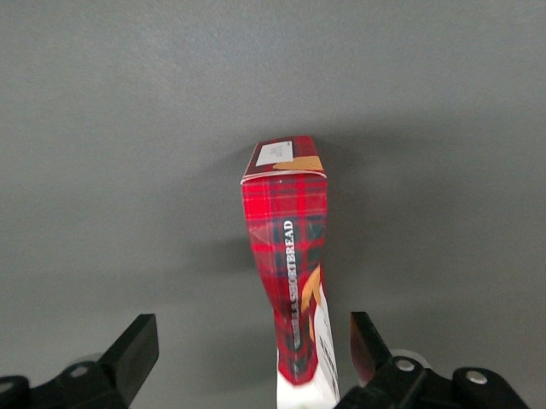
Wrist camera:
How far does the camera sit from the surface at (348, 23)?
=> Looking through the camera, the surface at (348, 23) is about 21.7 cm away.
How far off is the surface at (316, 376) from whoever took this picture?
=> From the lens, the surface at (316, 376) is about 19.9 cm away.
Is the surface at (136, 384) less than 6.1 cm out from the lens? Reply YES or NO.
=> NO
Who's closer to the camera, the surface at (531, 339) or the surface at (466, 20)?
=> Checking the surface at (531, 339) against the surface at (466, 20), the one with less depth is the surface at (466, 20).
Need depth of the surface at (185, 40) from the camera.
=> Measured from the camera, the surface at (185, 40) is 21.9 cm away.
How far off is the surface at (292, 393) from whoever took this picture?
=> Measured from the camera, the surface at (292, 393) is 19.7 cm away.
